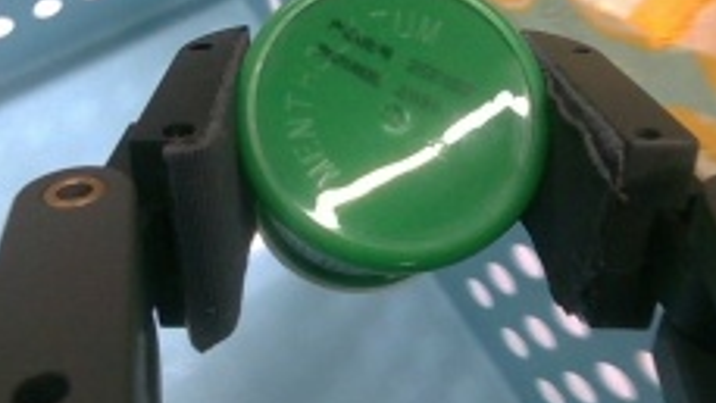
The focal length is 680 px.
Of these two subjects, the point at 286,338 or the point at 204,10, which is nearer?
the point at 286,338

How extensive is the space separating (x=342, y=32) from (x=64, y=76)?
0.155 metres

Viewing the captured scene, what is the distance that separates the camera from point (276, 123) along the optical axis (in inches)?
3.16

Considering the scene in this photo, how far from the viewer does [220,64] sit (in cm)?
8.8

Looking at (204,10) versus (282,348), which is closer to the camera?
(282,348)

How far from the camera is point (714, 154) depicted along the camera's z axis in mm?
187

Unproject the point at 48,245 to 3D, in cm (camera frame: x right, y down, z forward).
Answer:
(-3.1, 0.4, 6.6)

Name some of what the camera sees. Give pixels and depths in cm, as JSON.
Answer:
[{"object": "green-capped bottle", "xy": [389, 148], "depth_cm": 8.1}]

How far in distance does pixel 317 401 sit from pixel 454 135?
0.122 metres

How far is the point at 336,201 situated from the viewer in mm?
79

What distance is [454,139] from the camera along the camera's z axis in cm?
8.3

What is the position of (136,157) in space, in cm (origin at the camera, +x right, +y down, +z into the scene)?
(-2.5, -0.5, 7.5)

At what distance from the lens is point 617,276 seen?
0.264ft

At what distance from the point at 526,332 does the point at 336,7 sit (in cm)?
11.1

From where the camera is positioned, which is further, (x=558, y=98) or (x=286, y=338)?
(x=286, y=338)

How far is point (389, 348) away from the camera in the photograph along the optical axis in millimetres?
192

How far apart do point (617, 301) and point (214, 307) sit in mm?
48

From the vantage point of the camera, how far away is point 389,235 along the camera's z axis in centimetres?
7.8
